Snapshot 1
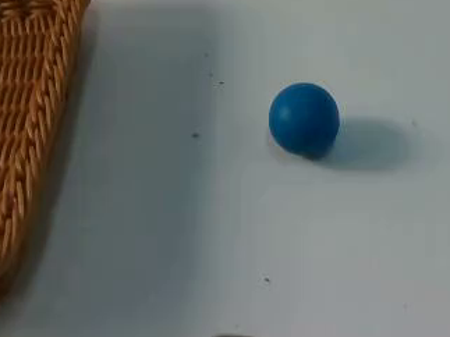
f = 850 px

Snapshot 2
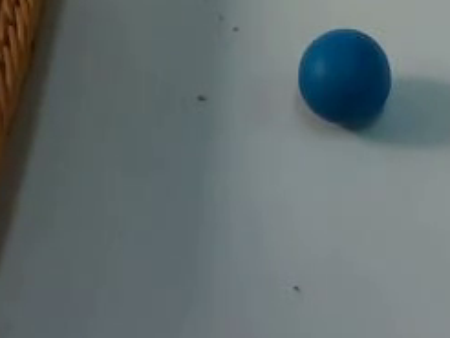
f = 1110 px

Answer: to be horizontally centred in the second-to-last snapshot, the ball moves left.
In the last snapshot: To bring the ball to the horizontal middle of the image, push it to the left.
